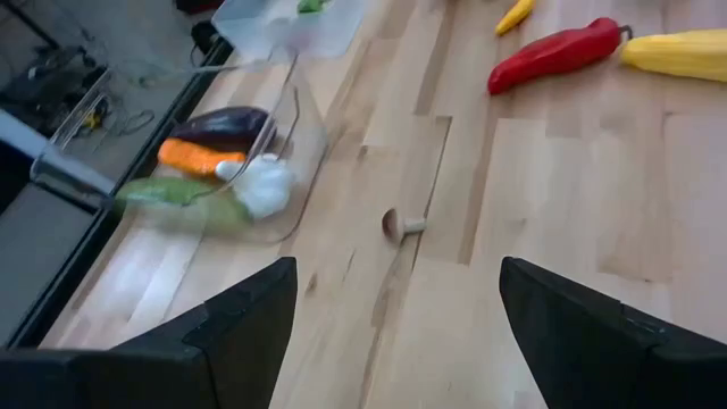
What's the spacing between the jaw tips and the small mushroom near (400, 223)?
a: 8.8 centimeters b: 19.3 centimeters
b
